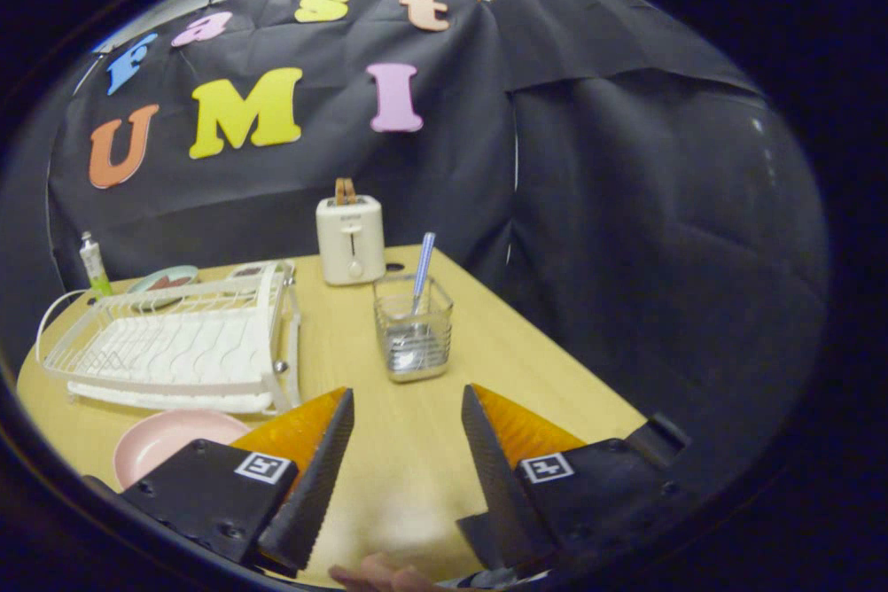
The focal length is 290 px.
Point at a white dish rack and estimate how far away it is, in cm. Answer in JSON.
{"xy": [178, 348], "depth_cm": 30.5}
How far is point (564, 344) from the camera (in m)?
0.777
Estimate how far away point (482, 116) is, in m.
0.790
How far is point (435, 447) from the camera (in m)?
0.216
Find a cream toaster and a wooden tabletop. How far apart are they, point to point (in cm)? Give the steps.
Cream toaster: pixel (351, 238), depth ≈ 49.4 cm
Wooden tabletop: pixel (403, 468), depth ≈ 19.2 cm
Offset across the image ≈ 28.5 cm
Depth offset = 49.4 - 19.2 = 30.2 cm
Total distance = sqrt(offset across the image^2 + depth offset^2) = sqrt(28.5^2 + 30.2^2) = 41.5 cm
